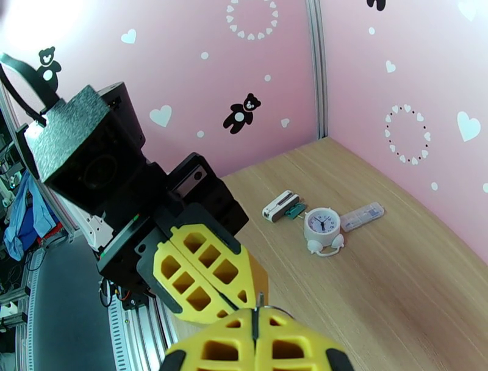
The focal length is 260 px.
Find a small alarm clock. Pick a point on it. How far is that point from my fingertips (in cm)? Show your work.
Where the fingertips would meet: pixel (259, 319), depth ≈ 9.0 cm
Small alarm clock: pixel (322, 221), depth ≈ 58.3 cm
Forward = object depth - fingertip depth = 58.3 - 9.0 = 49.3 cm
Right of the fingertips ≈ 15.9 cm
Down from the fingertips ≈ 1.9 cm
Straight-line distance = sqrt(forward^2 + right^2 + down^2) = sqrt(49.3^2 + 15.9^2 + 1.9^2) = 51.8 cm
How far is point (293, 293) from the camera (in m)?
0.489
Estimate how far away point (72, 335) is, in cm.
42.4
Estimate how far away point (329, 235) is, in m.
0.545
